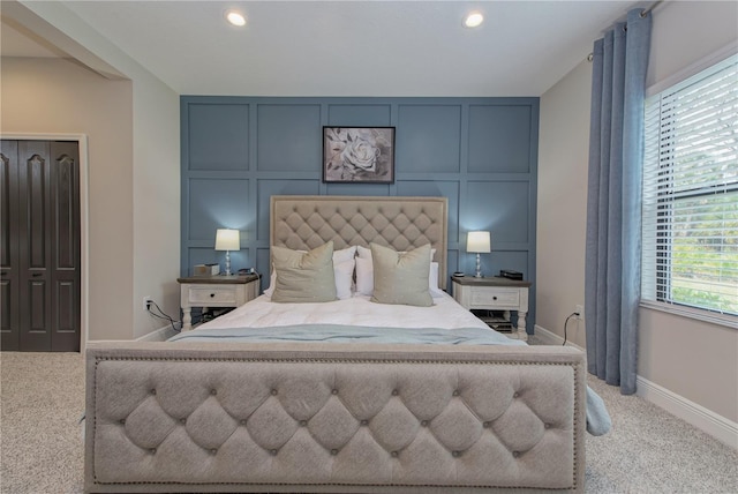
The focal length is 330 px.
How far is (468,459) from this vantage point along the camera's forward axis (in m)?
1.32

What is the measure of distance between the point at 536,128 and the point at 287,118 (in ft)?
9.39

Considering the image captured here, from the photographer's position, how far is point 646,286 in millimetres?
2379

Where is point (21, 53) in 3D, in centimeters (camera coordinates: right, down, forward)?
(-326, -181, 311)

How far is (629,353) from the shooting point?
92.6 inches

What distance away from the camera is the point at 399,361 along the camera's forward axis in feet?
4.39

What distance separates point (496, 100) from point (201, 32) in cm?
302

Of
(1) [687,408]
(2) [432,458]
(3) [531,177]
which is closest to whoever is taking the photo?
(2) [432,458]

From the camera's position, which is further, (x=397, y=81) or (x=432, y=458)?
(x=397, y=81)

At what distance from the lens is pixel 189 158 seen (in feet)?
12.7

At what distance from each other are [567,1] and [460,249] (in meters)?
2.36

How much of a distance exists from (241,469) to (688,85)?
3290mm

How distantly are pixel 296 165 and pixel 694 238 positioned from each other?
351 cm

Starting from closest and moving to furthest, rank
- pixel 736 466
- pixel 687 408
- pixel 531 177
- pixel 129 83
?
pixel 736 466 < pixel 687 408 < pixel 129 83 < pixel 531 177

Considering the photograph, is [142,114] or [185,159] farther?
[185,159]

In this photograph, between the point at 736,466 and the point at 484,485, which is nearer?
the point at 484,485

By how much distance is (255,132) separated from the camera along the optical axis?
151 inches

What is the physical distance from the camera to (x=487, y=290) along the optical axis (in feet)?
11.1

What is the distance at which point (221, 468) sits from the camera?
1.30 metres

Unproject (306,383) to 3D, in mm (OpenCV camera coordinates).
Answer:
(-249, 542, 1314)

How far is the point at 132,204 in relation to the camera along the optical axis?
10.4 ft

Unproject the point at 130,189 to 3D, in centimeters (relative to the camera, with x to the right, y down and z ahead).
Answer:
(-227, -54, 316)

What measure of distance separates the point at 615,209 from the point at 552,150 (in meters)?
1.29
